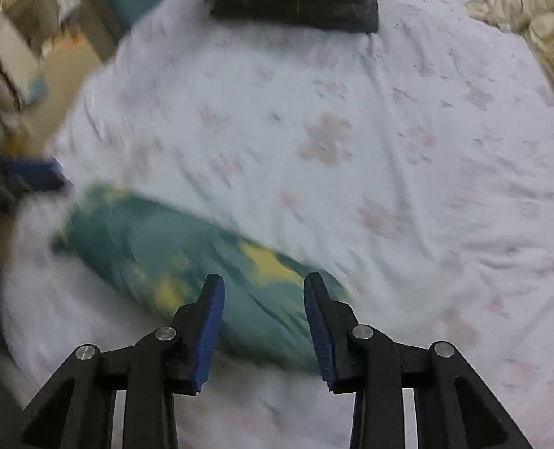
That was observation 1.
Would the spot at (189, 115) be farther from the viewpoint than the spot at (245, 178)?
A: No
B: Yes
B
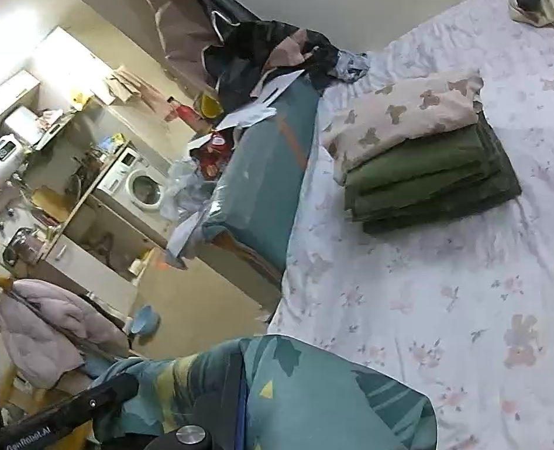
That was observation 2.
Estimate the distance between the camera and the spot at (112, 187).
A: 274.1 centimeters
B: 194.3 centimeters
A
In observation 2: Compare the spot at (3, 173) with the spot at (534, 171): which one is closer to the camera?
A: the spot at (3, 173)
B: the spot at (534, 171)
B
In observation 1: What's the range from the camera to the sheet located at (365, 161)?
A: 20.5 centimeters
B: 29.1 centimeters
B
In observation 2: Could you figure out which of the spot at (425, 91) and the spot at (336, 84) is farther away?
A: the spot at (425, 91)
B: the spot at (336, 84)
B
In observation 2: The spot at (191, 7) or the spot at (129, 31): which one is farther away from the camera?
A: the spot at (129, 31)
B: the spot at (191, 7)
A
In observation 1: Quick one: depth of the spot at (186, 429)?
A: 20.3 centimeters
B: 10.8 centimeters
A
